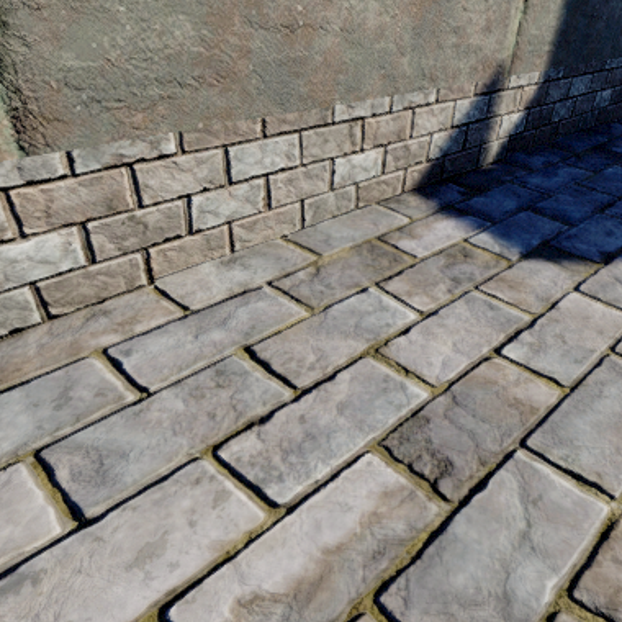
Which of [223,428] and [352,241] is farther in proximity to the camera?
[352,241]

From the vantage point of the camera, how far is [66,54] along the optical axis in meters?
1.57

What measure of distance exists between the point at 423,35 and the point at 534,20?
1.06m

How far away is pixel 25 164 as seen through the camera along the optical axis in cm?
162

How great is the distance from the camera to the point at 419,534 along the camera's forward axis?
1180mm

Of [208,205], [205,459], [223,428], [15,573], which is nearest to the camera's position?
[15,573]

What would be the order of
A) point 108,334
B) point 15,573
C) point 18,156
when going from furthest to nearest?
point 108,334 → point 18,156 → point 15,573

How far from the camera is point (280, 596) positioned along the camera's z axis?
3.45 ft

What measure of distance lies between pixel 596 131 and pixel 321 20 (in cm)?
316

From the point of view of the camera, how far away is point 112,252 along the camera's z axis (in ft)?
6.27

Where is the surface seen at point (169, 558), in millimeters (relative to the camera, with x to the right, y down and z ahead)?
(-299, 535, 1121)

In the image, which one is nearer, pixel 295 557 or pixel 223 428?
pixel 295 557

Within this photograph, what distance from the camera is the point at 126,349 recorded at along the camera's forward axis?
1706 mm

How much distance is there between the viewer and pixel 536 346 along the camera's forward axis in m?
1.76

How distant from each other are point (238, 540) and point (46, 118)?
128 centimetres

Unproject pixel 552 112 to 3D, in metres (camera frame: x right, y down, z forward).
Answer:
(1.77, -1.43, 3.77)

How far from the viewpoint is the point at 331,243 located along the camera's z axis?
93.9 inches

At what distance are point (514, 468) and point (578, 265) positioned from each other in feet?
4.53

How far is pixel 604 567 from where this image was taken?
1087 millimetres

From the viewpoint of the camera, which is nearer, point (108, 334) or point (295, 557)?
point (295, 557)

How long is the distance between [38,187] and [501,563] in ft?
5.35

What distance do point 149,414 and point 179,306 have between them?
60 cm

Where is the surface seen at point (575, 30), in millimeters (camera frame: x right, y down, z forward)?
(1769, -1851, 3470)
